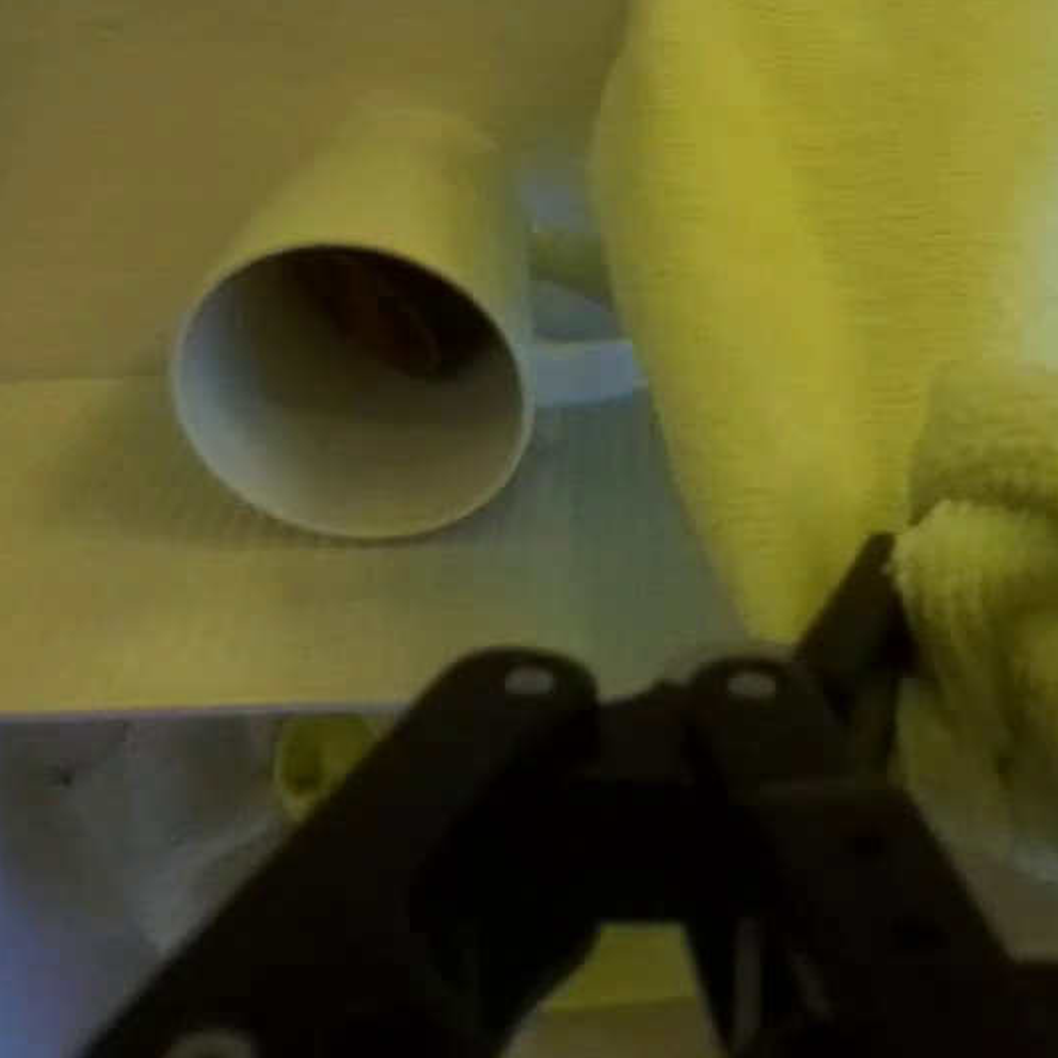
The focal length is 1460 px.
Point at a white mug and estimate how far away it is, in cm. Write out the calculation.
Position in the image: (368, 450)
Edges: (256, 211), (514, 468)
Size in pixels = √((514 - 256)² + (468 - 211)²) = 364 px
Real size ≈ 8.6 cm
Distance = focal length × real size / size in pixels = 1460 × 8.6 / 364 = 34.5 cm
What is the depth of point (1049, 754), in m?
0.134
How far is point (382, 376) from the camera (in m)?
0.390
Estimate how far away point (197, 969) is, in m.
0.090
